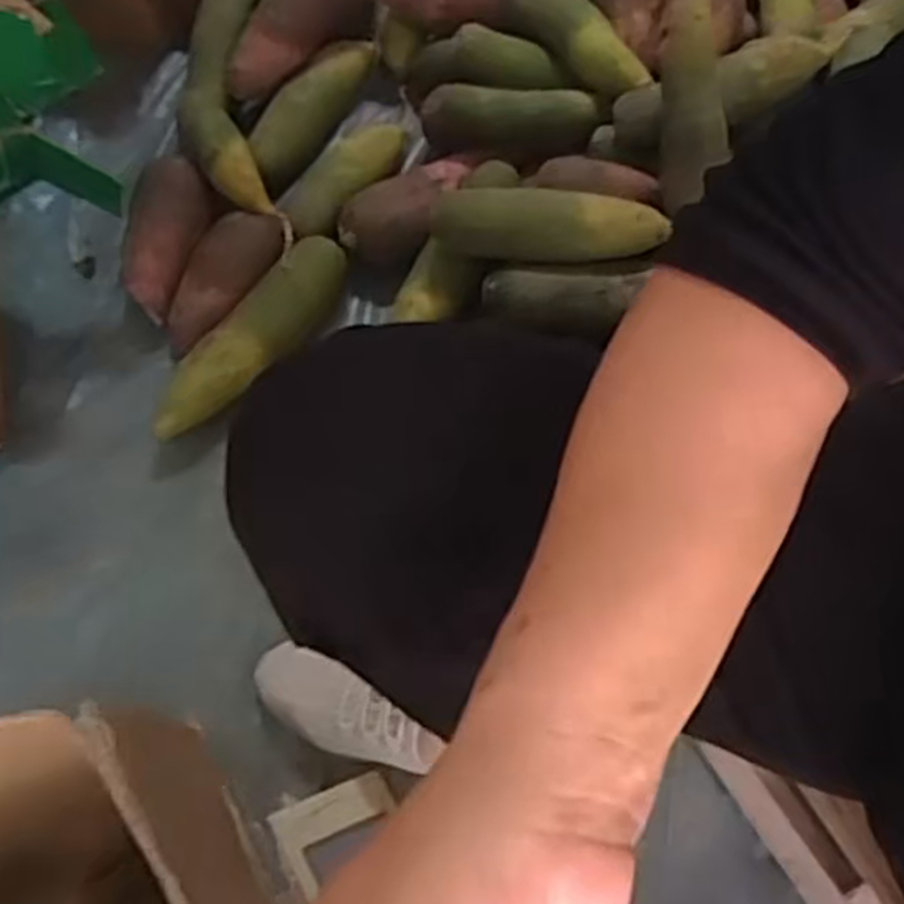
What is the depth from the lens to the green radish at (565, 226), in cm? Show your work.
Edges: (432, 221), (671, 230)
Real size parallel to the image plane ≈ 19.7 cm
Apparent size = √((671 - 432)² + (230 - 221)²) = 239 px
Focal length ≈ 960 px
Depth = focal length · real size / apparent size = 960 · 19.7 / 239 = 79.1 cm
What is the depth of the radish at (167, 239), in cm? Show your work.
Edges: (192, 164), (128, 297)
Real size parallel to the image plane ≈ 13.0 cm
Apparent size = √((192 - 128)² + (297 - 164)²) = 148 px
Depth = focal length · real size / apparent size = 960 · 13.0 / 148 = 84.3 cm
